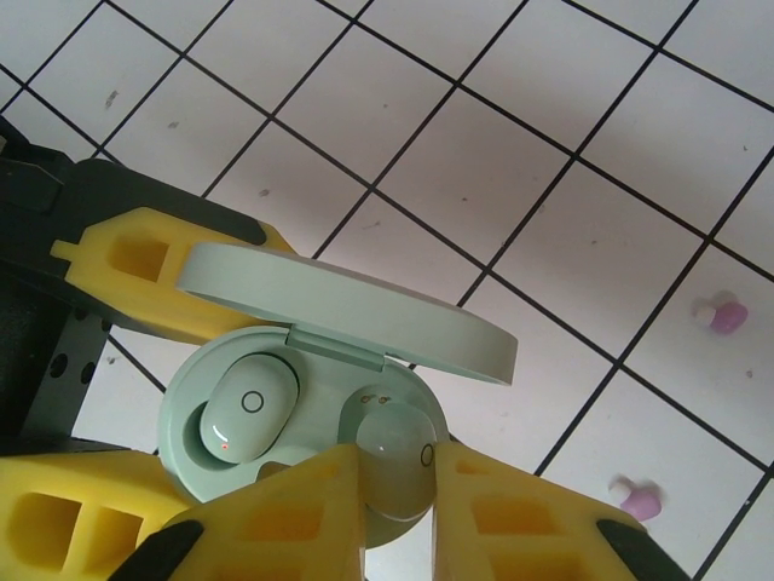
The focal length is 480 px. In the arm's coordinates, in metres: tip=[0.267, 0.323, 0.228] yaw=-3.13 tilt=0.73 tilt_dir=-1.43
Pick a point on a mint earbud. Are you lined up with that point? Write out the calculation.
Mint earbud: pixel (399, 458)
Where the gripper would land if it went straight down: (397, 472)
Gap right in the image ~ 0.002 m
Gap up in the image ~ 0.003 m
Image right, in the arm's axes = (cos(yaw), sin(yaw)) = (cos(-3.13), sin(-3.13)) = (-1.000, -0.012)
Image up, in the arm's axes = (-sin(yaw), cos(yaw)) = (0.012, -1.000)
Move = gap right * image right + gap up * image up = 0.002 * (-1.000, -0.012) + 0.003 * (0.012, -1.000) = (-0.002, -0.003) m
Goal = tip + move = (0.267, 0.323) + (-0.002, -0.003) = (0.265, 0.320) m
Length of the move = sqrt((-0.002)**2 + (-0.003)**2) = 0.004 m
Lined up (within 0.02 m)? 0.004 < 0.02, so yes
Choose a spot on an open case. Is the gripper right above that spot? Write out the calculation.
Open case: pixel (339, 312)
Where the gripper would land if it went straight down: (397, 472)
Gap right in the image ~ -0.003 m
Gap up in the image ~ 0.025 m
Image right, in the arm's axes = (cos(yaw), sin(yaw)) = (cos(-3.13), sin(-3.13)) = (-1.000, -0.012)
Image up, in the arm's axes = (-sin(yaw), cos(yaw)) = (0.012, -1.000)
Move = gap right * image right + gap up * image up = -0.003 * (-1.000, -0.012) + 0.025 * (0.012, -1.000) = (0.003, -0.025) m
Goal = tip + move = (0.267, 0.323) + (0.003, -0.025) = (0.270, 0.298) m
Length of the move = sqrt(0.003**2 + (-0.025)**2) = 0.025 m
Lined up (within 0.02 m)? 0.025 >= 0.02, so no
